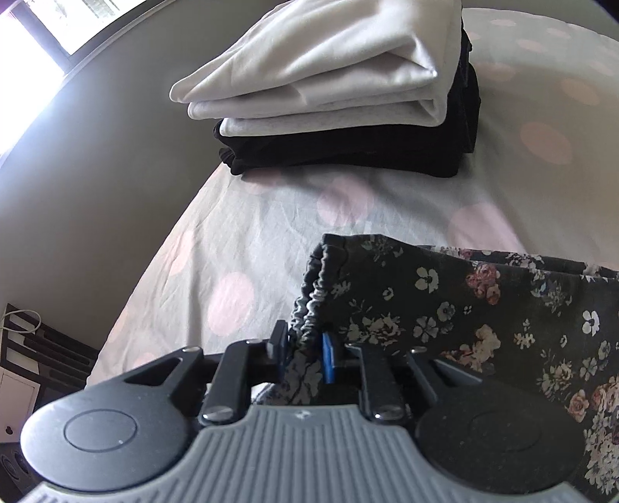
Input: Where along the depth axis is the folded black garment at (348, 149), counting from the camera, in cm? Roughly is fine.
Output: 29 centimetres.
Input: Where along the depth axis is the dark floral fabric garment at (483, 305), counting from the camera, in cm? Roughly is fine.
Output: 17 centimetres.
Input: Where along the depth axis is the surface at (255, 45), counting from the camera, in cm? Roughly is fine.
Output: 20 centimetres.
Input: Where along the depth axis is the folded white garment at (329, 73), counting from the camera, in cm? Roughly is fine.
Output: 18 centimetres.
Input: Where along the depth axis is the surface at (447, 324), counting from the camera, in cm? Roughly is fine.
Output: 17 centimetres.
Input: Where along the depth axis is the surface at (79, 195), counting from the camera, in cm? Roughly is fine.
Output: 80 centimetres.
